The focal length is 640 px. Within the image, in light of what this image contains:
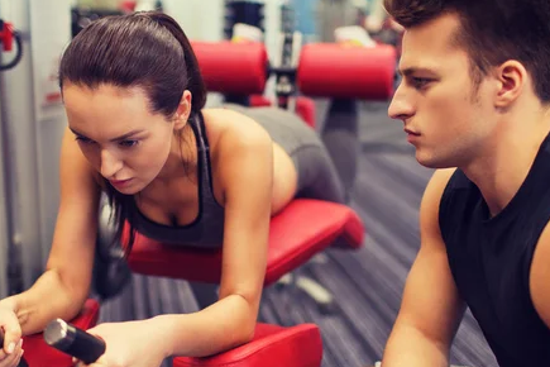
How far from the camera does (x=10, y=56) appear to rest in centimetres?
158

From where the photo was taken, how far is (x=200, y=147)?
1.30 m

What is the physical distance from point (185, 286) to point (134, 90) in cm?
188

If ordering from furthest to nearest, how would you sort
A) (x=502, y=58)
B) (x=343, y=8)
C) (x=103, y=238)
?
1. (x=343, y=8)
2. (x=103, y=238)
3. (x=502, y=58)

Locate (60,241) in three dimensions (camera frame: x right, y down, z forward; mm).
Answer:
(-429, 115, 1266)

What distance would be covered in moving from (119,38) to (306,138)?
975 mm

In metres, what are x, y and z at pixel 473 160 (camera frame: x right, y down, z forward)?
(0.29, -0.03, 0.94)

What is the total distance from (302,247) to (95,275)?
2.42 feet

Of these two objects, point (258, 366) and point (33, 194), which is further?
point (33, 194)

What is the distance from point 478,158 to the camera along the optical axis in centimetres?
94

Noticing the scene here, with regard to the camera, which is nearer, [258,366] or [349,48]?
[258,366]

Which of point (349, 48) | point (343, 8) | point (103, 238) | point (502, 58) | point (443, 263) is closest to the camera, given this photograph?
point (502, 58)

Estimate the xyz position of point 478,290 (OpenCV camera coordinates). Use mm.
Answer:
(315, 166, 996)

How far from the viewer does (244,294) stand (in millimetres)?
1157

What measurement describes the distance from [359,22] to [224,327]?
31.6 feet

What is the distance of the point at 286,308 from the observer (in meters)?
2.56

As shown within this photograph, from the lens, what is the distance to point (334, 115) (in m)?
2.30

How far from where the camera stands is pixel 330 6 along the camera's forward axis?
32.2ft

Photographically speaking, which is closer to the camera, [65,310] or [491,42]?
[491,42]

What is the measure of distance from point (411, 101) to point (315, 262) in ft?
7.19

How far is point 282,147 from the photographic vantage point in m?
1.81

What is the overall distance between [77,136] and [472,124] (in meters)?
0.62

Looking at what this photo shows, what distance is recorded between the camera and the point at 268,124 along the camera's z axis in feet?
6.15
